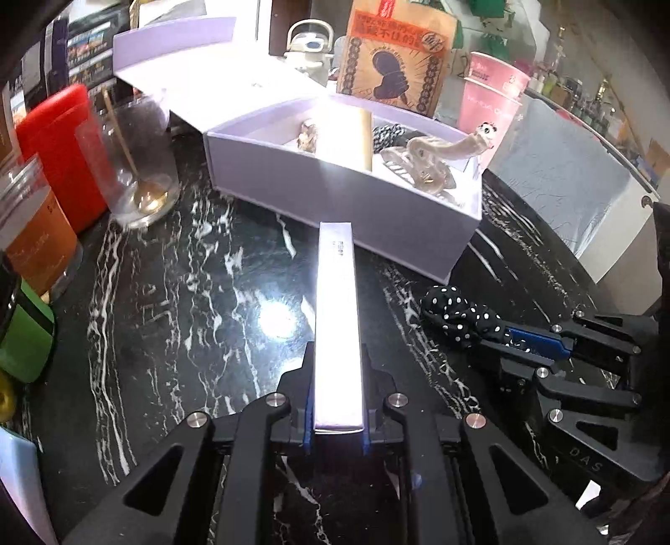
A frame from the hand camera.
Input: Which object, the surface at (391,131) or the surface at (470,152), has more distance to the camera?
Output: the surface at (391,131)
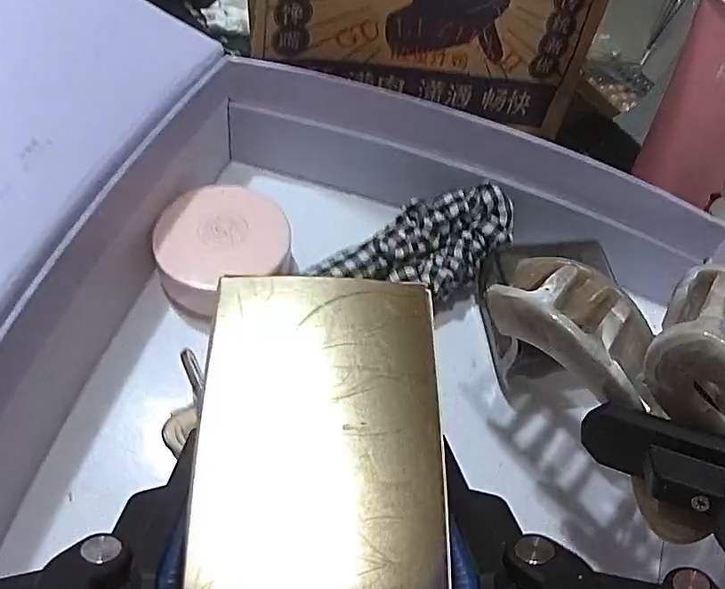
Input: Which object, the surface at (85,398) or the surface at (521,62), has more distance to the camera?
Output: the surface at (521,62)
